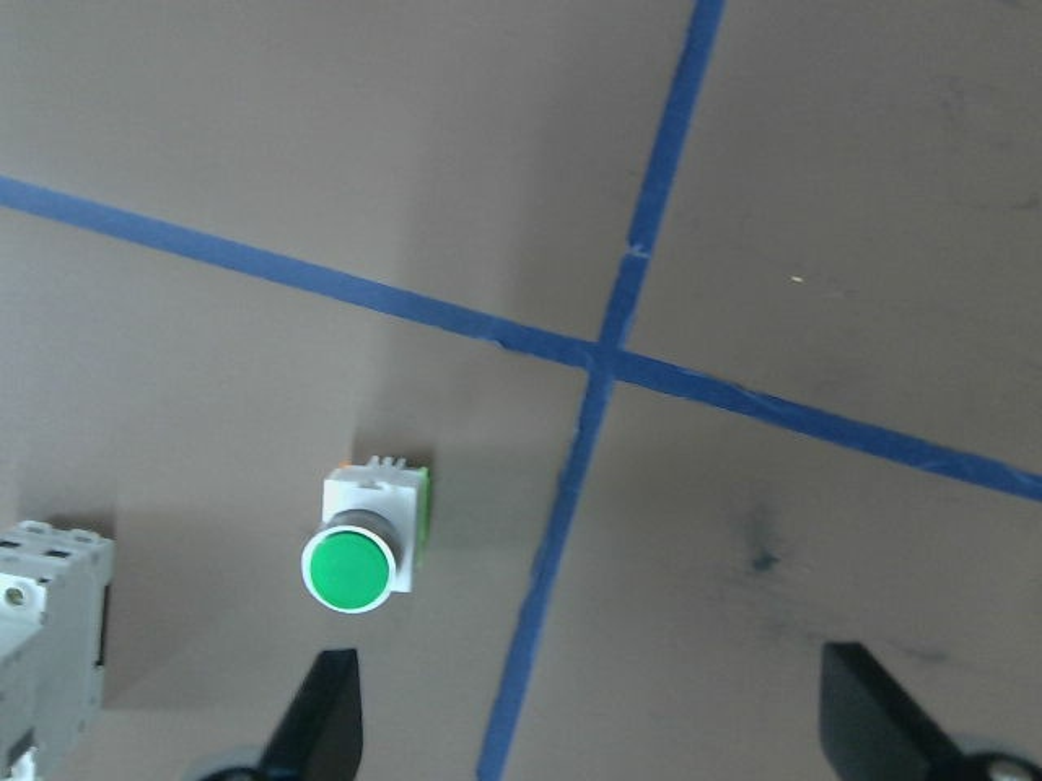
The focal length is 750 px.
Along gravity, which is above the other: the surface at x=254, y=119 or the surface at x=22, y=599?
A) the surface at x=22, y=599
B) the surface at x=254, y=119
A
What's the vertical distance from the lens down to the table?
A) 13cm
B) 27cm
B
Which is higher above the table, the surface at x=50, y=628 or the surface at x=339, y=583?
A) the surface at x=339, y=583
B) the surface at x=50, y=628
A
